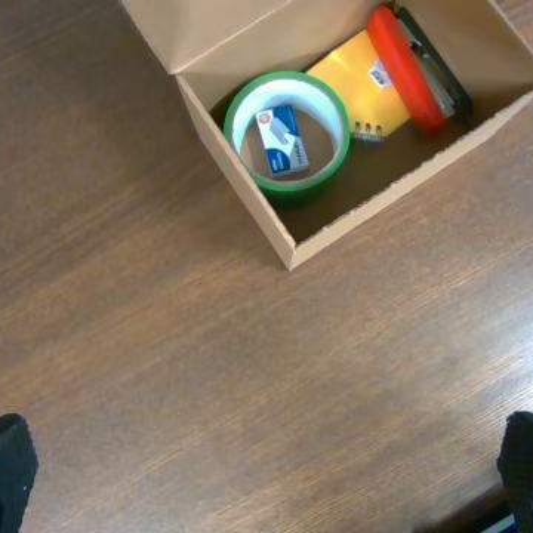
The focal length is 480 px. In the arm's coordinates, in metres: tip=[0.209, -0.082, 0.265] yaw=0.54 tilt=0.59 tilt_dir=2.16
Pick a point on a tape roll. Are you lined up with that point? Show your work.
Tape roll: pixel (296, 89)
Spot straight below the gripper: (282, 360)
Gap right in the picture ~ 0.010 m
Gap up in the picture ~ 0.199 m
Picture right, in the arm's axes = (cos(yaw), sin(yaw)) = (cos(0.54), sin(0.54)) = (0.858, 0.514)
Picture up, in the arm's axes = (-sin(yaw), cos(yaw)) = (-0.514, 0.858)
Move = gap right * picture right + gap up * picture up = 0.010 * (0.858, 0.514) + 0.199 * (-0.514, 0.858) = (-0.094, 0.176) m
New position = tip + move = (0.209, -0.082) + (-0.094, 0.176) = (0.115, 0.094) m
Length of the move = sqrt((-0.094)**2 + 0.176**2) = 0.200 m
Lined up (within 0.02 m)? 0.200 >= 0.02, so no
